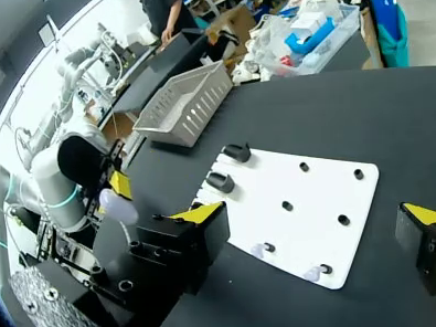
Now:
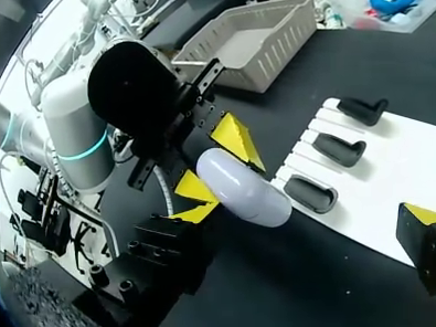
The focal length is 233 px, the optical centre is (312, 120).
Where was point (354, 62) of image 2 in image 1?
[248, 112]
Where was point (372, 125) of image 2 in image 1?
[245, 161]
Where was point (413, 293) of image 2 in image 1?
[267, 282]
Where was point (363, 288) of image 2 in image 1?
[236, 277]
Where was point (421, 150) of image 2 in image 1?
[274, 175]
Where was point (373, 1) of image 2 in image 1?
[291, 46]
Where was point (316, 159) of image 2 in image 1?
[213, 190]
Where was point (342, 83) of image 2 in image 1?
[237, 131]
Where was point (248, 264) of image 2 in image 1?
hidden
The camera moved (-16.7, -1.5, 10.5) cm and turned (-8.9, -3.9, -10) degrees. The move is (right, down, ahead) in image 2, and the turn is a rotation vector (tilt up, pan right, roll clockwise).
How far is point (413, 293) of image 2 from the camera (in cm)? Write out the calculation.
Match in image 1: (267, 282)
Lens distortion: too large to triangulate
Estimated depth ≈ 16.3 cm
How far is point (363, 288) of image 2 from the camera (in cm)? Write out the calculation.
Match in image 1: (236, 277)
Lens distortion: too large to triangulate
Estimated depth ≈ 18.3 cm
